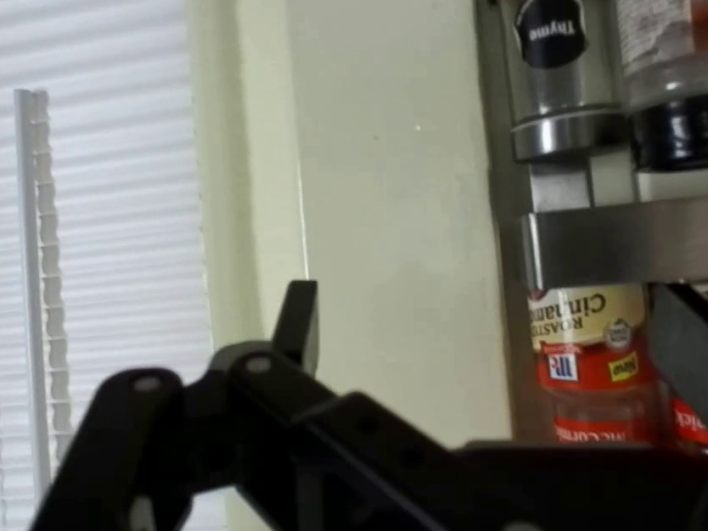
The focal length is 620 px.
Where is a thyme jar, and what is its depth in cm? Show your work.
Position in the image: (554, 39)
Opposite edges: (504, 46), (612, 33)
Size in the image = √((612 − 504)² + (46 − 33)²) = 109 px
Actual size ≈ 3.9 cm
Depth = focal length × actual size / size in the image = 620 × 3.9 / 109 = 22.2 cm
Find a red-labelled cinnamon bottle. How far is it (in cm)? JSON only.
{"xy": [593, 360], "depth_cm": 22.3}
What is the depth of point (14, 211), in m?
0.429
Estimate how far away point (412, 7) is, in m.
0.268
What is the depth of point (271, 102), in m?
0.403
